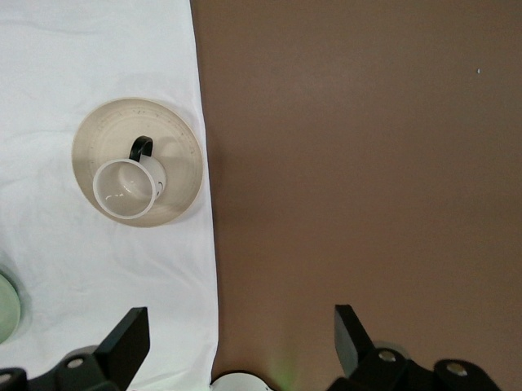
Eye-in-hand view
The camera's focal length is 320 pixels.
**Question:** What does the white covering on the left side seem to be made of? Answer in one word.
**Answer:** Fabric

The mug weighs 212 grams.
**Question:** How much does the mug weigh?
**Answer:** The mug weighs 212 grams.

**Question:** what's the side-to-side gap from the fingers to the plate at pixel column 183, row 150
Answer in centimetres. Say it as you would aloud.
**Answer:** left by twelve centimetres

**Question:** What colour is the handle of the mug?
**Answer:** Black

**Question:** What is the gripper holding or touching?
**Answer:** The gripper isn't holding or touching anything.

